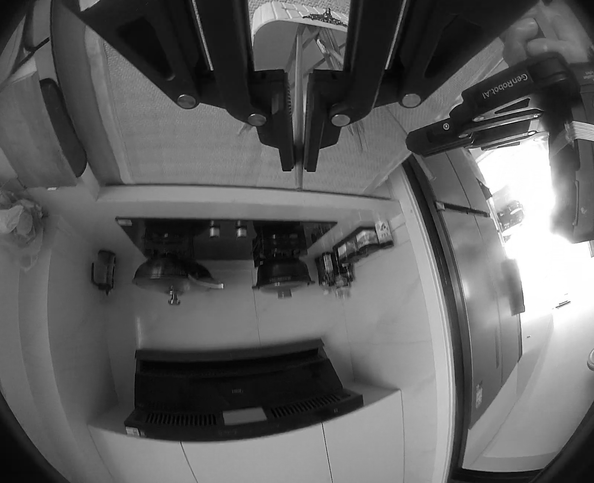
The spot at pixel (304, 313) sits 110 centimeters from the camera.
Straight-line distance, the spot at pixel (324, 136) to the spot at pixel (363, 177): 60 centimeters.
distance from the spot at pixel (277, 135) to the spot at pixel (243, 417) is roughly 88 centimeters
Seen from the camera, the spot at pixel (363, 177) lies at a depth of 66 centimeters.
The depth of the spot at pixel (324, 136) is 10 centimeters.
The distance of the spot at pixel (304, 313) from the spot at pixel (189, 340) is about 59 centimeters.
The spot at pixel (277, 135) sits 9 centimeters from the camera.
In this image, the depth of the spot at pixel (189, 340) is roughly 85 centimeters.
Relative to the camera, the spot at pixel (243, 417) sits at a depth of 57 centimeters.
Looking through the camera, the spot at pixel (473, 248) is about 86 centimeters away.
